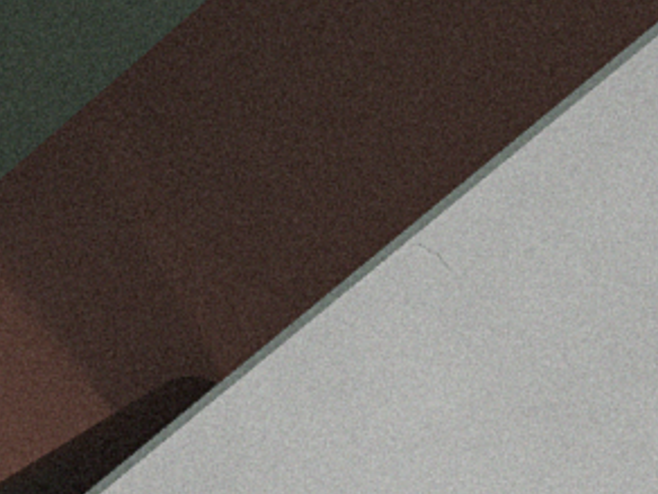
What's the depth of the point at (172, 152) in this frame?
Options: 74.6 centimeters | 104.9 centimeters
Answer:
104.9 centimeters
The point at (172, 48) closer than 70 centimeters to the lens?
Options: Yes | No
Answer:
No
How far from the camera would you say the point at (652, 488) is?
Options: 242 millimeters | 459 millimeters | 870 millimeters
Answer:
242 millimeters
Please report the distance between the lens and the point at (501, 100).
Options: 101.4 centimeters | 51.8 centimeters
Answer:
101.4 centimeters
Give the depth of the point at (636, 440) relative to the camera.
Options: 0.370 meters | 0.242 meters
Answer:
0.242 meters
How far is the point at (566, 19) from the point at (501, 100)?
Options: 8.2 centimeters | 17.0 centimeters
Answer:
8.2 centimeters
